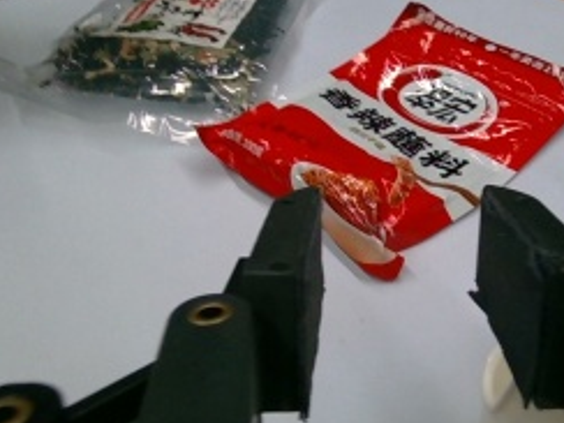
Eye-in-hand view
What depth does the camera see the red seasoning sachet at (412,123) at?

316 mm

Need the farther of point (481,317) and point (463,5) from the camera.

Point (463,5)

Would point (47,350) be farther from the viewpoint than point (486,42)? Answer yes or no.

No

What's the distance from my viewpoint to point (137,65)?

359 mm

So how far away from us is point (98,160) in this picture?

326 mm

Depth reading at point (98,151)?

333 mm

